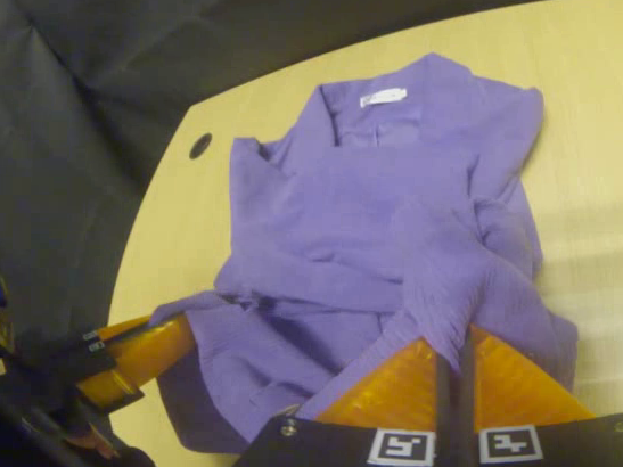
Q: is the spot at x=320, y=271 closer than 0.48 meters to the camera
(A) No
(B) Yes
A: (B) Yes
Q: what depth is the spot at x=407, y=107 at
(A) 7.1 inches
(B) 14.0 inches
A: (B) 14.0 inches
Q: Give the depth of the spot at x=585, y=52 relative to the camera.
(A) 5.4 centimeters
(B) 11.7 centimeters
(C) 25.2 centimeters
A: (C) 25.2 centimeters
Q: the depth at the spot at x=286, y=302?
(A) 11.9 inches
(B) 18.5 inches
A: (A) 11.9 inches
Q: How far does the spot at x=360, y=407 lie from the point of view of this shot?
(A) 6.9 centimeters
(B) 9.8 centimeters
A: (B) 9.8 centimeters
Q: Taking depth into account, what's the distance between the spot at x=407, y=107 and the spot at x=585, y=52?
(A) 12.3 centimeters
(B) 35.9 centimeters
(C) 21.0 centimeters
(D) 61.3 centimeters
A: (C) 21.0 centimeters
